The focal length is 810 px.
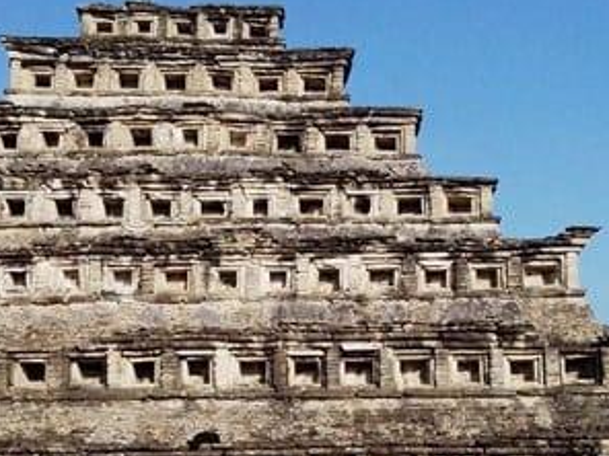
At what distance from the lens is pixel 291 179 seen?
24731 millimetres

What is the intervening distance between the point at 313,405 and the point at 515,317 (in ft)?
19.8

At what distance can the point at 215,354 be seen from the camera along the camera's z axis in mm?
20813

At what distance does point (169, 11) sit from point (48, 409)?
16.9 m

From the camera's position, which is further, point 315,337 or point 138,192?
point 138,192

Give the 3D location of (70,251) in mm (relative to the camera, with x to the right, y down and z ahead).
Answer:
(-6476, 710, 22803)

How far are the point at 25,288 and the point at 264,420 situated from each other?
8.00 metres

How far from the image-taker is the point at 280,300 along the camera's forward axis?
2231 cm

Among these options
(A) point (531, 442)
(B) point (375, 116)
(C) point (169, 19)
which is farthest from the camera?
(C) point (169, 19)

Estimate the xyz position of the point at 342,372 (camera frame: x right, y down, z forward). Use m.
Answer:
(1.00, 3.79, 20.87)

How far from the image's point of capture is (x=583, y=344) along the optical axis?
20881 millimetres

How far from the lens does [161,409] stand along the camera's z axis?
20188 millimetres

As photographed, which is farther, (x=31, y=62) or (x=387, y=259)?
(x=31, y=62)

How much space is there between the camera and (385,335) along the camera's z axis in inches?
822

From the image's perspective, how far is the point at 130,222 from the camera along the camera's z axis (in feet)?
79.7

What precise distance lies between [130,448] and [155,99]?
13399 millimetres

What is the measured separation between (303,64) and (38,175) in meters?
9.79

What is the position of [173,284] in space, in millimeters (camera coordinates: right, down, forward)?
(-3647, 1621, 22786)

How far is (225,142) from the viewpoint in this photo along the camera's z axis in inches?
1062

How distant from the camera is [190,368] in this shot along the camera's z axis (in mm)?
21070

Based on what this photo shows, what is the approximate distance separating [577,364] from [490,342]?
2.45 metres

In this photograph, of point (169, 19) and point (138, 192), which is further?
point (169, 19)

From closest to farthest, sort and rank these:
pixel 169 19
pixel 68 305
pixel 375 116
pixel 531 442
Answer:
pixel 531 442 < pixel 68 305 < pixel 375 116 < pixel 169 19
